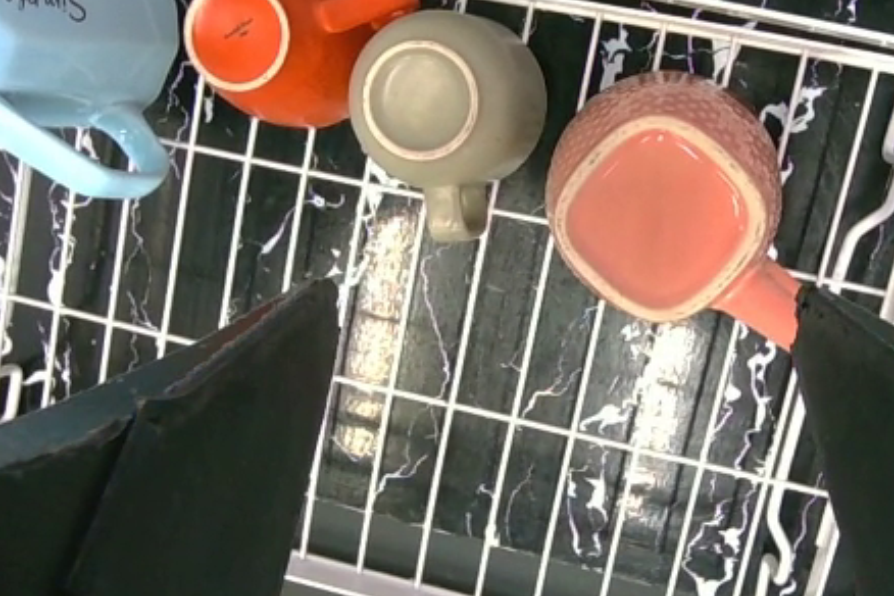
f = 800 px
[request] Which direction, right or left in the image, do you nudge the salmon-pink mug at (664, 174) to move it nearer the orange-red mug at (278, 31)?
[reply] left
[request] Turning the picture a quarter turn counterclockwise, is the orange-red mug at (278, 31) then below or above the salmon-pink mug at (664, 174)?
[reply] below
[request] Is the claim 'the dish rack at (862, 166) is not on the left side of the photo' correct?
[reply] yes
